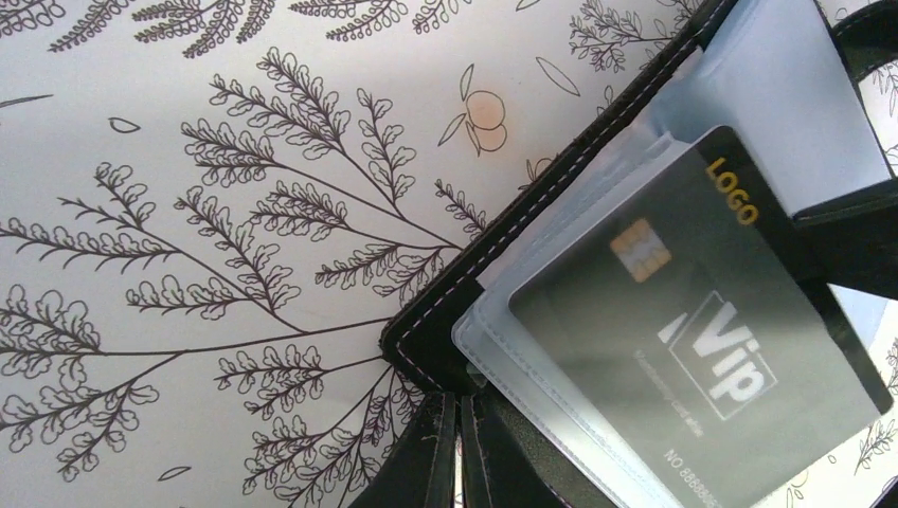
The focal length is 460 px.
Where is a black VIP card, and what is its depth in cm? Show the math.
Location: (681, 312)
Edges: (611, 423), (812, 259)
Size in pixels = sqrt((812 - 611)**2 + (423 - 259)**2) = 259 px
True size ~ 5.4 cm
Depth = focal length * true size / size in pixels = 460 * 5.4 / 259 = 9.6 cm
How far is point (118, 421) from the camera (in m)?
0.077
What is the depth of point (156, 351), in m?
0.079
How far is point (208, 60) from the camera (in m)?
0.081
